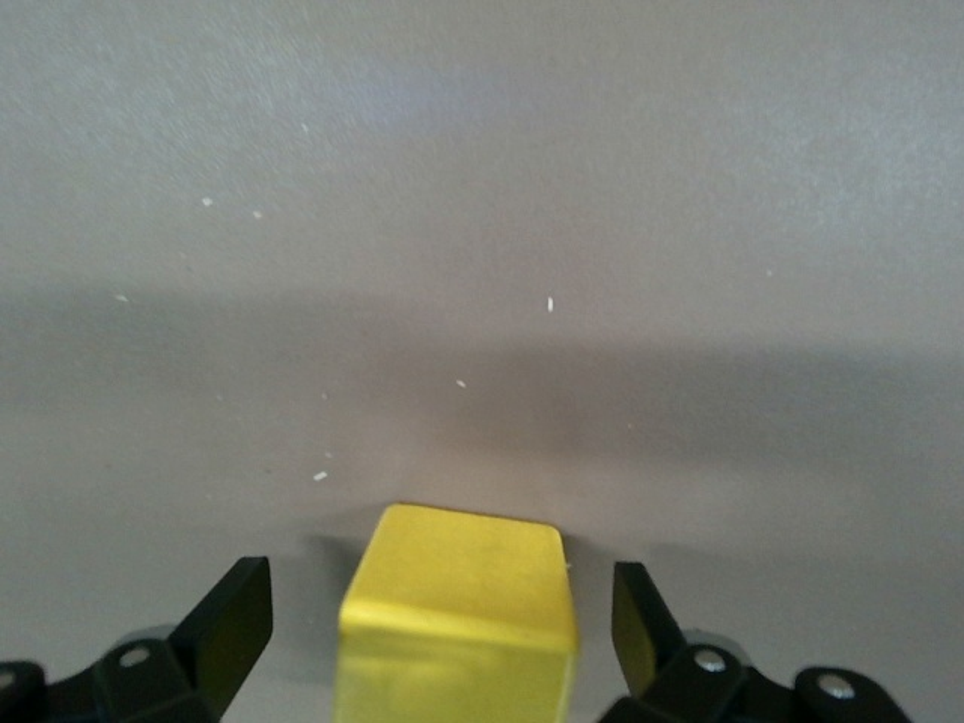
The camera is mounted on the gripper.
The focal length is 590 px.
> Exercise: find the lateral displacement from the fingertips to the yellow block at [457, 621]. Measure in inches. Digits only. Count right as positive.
0.2
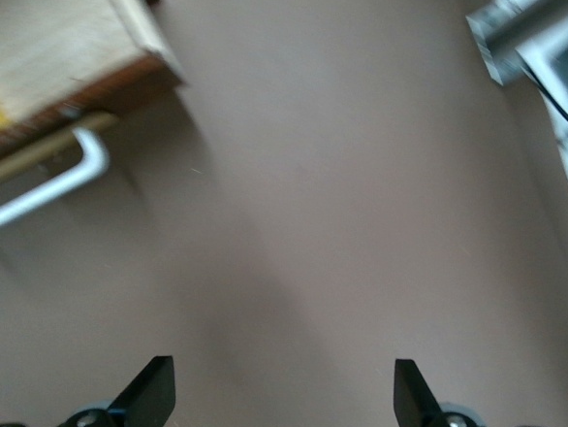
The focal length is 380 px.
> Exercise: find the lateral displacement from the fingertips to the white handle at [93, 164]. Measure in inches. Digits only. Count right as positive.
-6.1
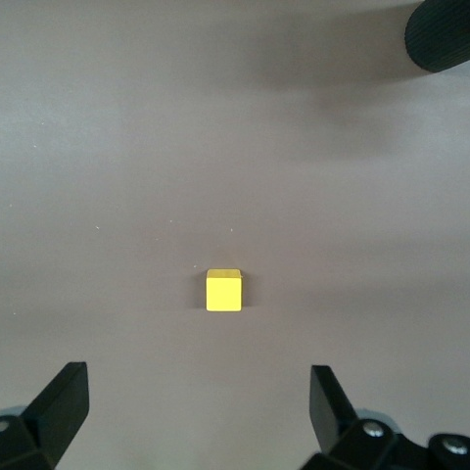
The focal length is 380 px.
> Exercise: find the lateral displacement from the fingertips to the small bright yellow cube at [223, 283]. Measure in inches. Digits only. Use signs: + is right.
0.3
